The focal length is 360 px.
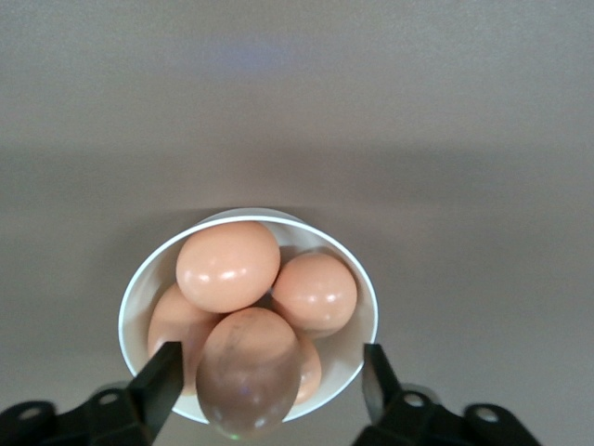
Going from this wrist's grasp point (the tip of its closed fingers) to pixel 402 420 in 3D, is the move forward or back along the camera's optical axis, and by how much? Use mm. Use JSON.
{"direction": "back", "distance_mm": 65}

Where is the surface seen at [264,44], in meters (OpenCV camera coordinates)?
(-0.016, -0.082, 0.164)

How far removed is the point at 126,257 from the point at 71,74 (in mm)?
91

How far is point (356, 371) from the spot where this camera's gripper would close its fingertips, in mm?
42

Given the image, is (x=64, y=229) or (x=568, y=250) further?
(x=568, y=250)

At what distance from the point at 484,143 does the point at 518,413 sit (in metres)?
0.213

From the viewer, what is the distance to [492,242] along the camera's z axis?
0.216 meters

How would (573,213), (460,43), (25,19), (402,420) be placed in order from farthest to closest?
(573,213), (460,43), (25,19), (402,420)

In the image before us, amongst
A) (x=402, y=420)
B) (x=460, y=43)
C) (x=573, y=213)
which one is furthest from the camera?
(x=573, y=213)

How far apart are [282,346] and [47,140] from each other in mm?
143

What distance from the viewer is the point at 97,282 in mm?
195

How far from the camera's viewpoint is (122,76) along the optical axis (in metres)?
0.161

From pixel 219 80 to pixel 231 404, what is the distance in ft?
0.454

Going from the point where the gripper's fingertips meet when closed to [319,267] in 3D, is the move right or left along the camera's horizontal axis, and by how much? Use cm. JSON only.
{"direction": "right", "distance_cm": 2.0}

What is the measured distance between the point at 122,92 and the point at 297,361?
0.143 metres

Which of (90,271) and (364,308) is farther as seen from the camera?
(90,271)

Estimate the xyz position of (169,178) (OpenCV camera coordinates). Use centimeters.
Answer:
(-6.5, -2.3, 18.0)

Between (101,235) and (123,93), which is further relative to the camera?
(101,235)

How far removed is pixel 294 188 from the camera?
0.189 meters

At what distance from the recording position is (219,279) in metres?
0.148

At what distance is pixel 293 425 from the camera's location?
0.248 m

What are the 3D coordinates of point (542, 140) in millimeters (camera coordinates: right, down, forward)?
(135, -46, 197)

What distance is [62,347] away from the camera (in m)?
0.206

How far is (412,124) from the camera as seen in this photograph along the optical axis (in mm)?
185

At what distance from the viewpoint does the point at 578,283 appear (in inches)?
9.31

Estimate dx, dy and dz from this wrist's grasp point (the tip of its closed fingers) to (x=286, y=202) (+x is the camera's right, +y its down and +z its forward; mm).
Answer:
(4, -72, 27)

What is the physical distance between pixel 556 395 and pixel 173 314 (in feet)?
0.947
